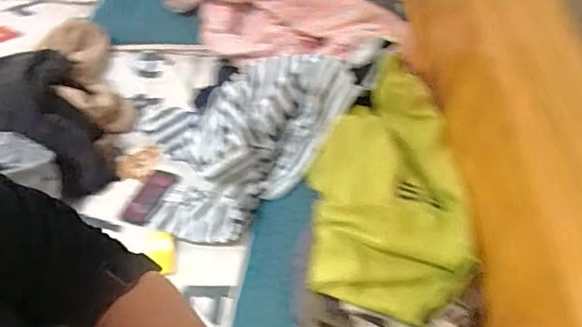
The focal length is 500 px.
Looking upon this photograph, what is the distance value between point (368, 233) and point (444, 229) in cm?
12.5

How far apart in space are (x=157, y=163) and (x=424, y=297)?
2.441ft

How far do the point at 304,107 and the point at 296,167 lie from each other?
0.414 ft

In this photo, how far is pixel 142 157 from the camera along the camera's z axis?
125.8 centimetres

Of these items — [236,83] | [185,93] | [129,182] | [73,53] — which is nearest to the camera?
[236,83]

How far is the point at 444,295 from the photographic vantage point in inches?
29.34

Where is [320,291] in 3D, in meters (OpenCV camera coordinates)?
(0.046, 0.195, 0.763)

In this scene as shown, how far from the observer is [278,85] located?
3.398ft

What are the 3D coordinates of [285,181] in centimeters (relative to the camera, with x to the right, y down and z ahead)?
(-1.1, 3.8, 104.8)

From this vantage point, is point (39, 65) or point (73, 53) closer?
point (39, 65)

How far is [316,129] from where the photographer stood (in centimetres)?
102.9

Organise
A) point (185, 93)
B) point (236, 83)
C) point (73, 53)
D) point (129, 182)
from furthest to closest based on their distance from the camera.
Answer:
point (73, 53) → point (185, 93) → point (129, 182) → point (236, 83)

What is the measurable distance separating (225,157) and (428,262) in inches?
17.40

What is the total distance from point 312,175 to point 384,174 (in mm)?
149

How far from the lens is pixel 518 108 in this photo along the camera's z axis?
0.909 metres

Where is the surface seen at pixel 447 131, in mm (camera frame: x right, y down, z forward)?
(339, -70, 1064)

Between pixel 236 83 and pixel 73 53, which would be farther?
pixel 73 53

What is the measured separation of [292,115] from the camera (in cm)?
104.4

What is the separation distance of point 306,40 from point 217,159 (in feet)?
1.530

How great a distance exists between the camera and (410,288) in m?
0.759

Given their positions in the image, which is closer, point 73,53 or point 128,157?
point 128,157

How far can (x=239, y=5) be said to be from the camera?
140.8 cm

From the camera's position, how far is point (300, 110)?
1.035 metres
